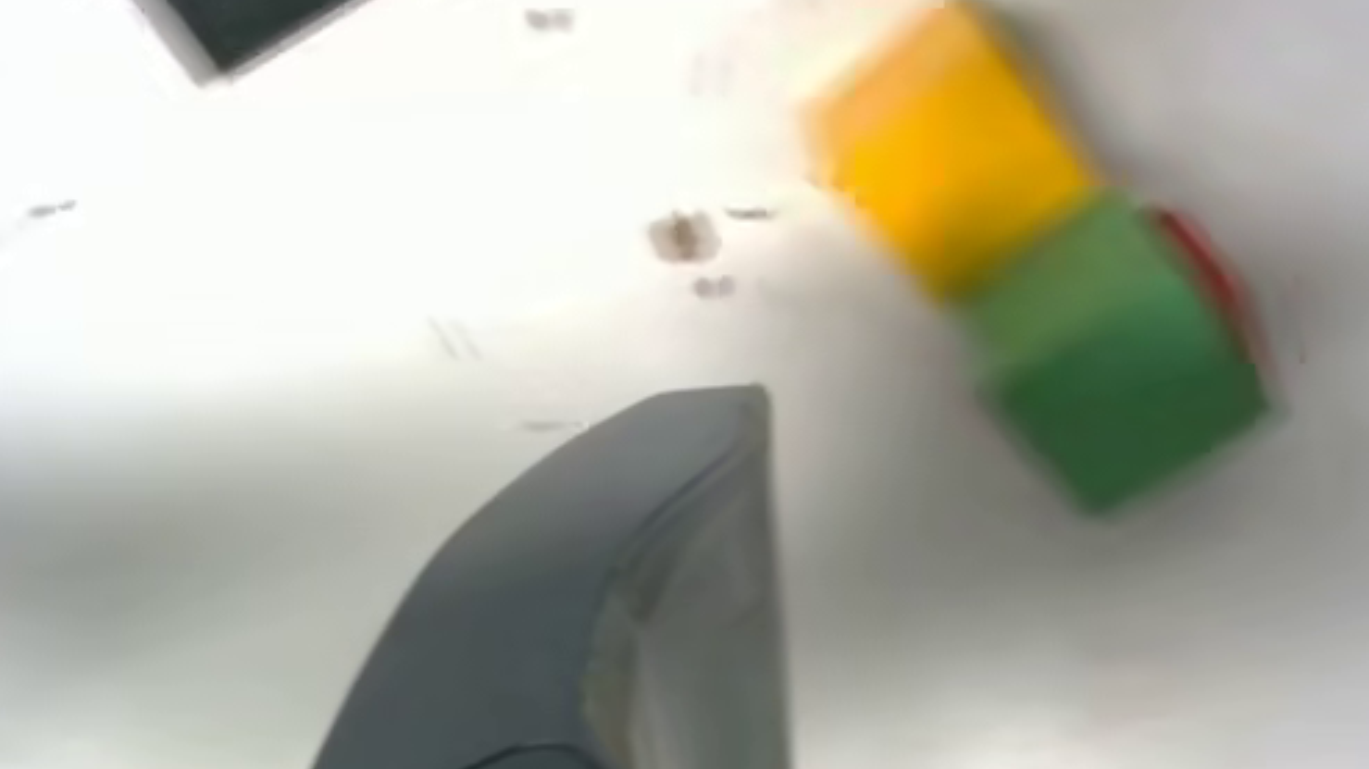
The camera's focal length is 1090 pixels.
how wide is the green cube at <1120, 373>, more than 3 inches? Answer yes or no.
no
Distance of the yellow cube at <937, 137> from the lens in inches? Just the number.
8.1
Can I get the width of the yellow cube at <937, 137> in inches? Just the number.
1.5
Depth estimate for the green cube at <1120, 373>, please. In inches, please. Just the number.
7.6
